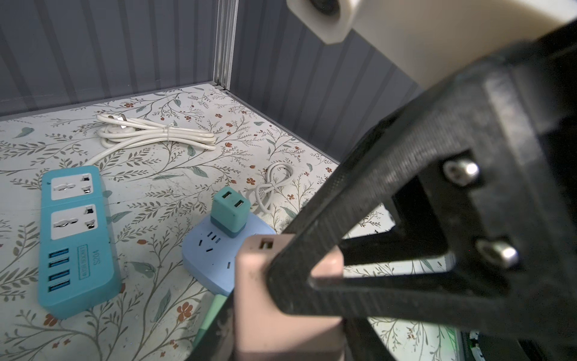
Input: If the gripper moved left, as seen from its wrist camera, would that carry it toward the teal plug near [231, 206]? Format: JSON
Output: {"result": "yes"}
Input: To shift a zoomed-in viewing window from the blue power strip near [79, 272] over to the teal plug, would the window move left or right? Format: JSON
Output: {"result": "right"}
Input: Ignoring the half of the frame that the blue power strip is in, which half remains to look at, left or right? Format: JSON
Output: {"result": "right"}
Input: If you slide a sheet of paper up over the printed photo from its bottom edge, which of the blue power strip or the teal plug gets hidden first? Format: JSON
Output: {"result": "the blue power strip"}
